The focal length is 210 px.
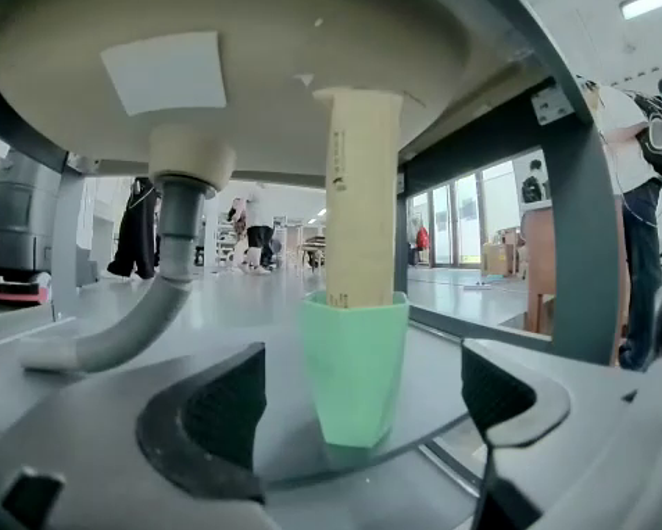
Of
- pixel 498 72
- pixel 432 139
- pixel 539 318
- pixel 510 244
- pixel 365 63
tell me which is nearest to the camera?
pixel 365 63

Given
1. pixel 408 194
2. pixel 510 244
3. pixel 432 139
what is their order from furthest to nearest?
pixel 510 244
pixel 408 194
pixel 432 139

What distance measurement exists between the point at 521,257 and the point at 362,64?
356.8cm

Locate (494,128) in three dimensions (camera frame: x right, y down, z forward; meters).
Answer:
(0.211, -0.181, 0.188)

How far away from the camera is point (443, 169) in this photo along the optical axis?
0.289 metres

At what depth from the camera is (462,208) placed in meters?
4.263

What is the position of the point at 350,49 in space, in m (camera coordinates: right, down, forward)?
(0.006, -0.132, 0.091)

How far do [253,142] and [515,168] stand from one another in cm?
441.2

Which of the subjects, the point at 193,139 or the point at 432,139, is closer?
the point at 193,139

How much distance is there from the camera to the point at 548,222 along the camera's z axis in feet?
1.792

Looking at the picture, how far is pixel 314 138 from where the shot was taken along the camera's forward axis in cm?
17.3

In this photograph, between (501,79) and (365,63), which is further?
(501,79)

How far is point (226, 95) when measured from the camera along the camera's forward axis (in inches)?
4.47

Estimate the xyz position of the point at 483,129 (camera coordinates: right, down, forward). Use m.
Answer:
(0.206, -0.188, 0.205)

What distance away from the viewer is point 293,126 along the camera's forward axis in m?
0.155

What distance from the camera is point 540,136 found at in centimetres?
13.3

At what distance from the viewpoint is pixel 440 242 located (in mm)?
5018

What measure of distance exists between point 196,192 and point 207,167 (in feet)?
0.080

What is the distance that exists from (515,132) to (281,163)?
285mm

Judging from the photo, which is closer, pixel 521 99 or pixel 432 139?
pixel 521 99

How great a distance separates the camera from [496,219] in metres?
3.433

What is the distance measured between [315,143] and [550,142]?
0.831 ft

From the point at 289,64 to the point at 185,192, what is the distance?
0.130 meters
